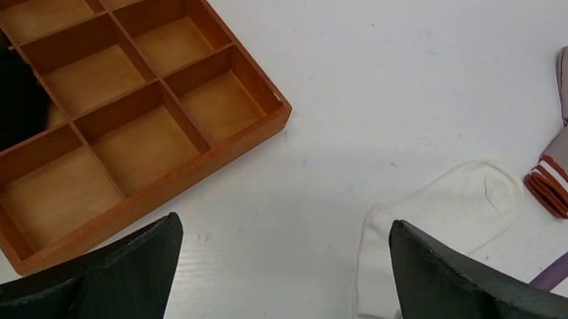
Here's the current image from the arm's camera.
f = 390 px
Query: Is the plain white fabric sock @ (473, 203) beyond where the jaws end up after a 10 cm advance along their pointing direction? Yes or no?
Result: yes
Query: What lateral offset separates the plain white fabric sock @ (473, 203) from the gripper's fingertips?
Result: right 0.206 m
